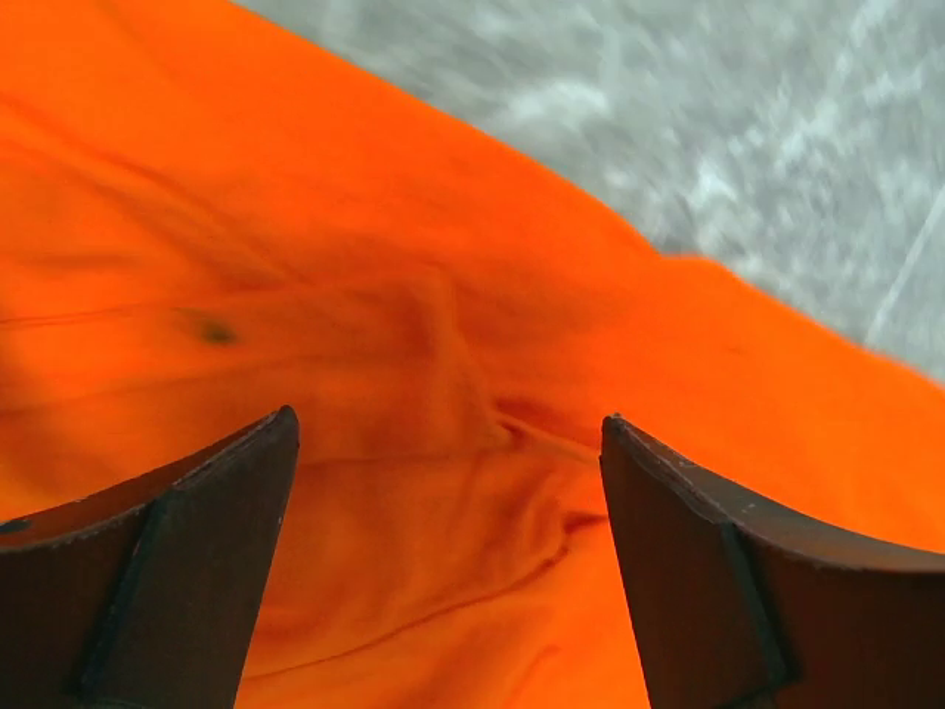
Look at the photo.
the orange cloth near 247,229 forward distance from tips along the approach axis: 0.045 meters
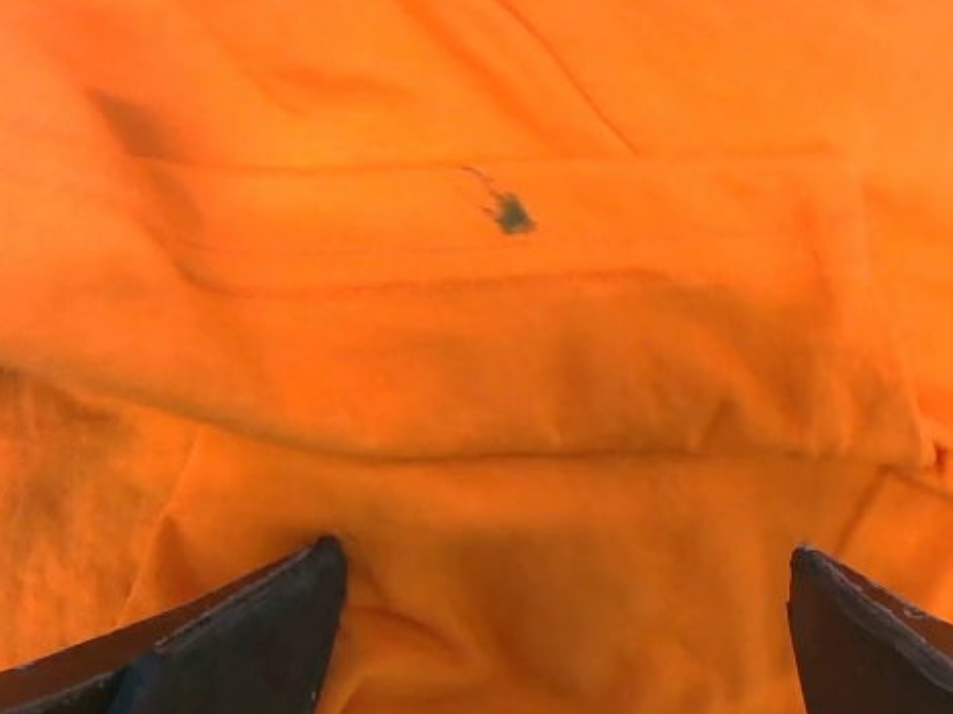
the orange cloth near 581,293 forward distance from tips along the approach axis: 0.045 meters
